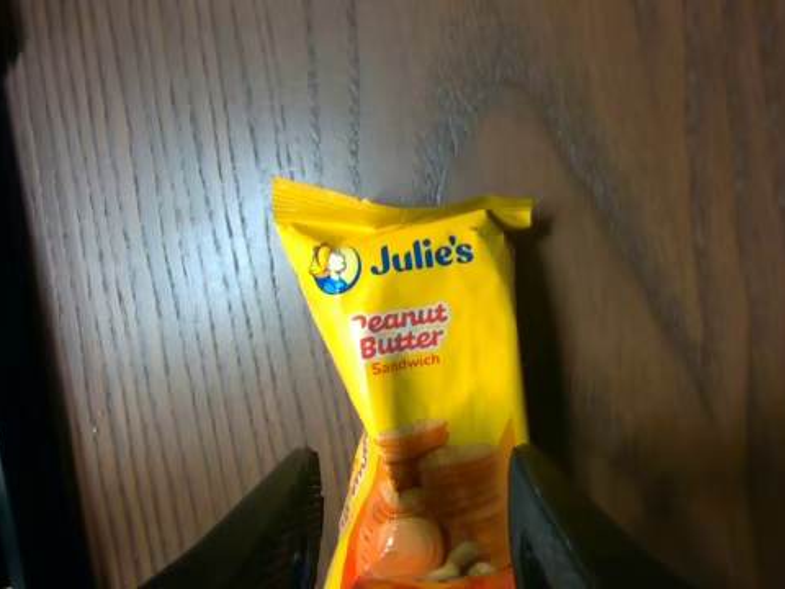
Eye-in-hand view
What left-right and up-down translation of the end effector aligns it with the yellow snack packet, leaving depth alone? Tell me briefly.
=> Jog 0.1 cm to the left and 2.6 cm up.
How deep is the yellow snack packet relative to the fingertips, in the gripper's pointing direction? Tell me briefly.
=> 4.0 cm ahead.
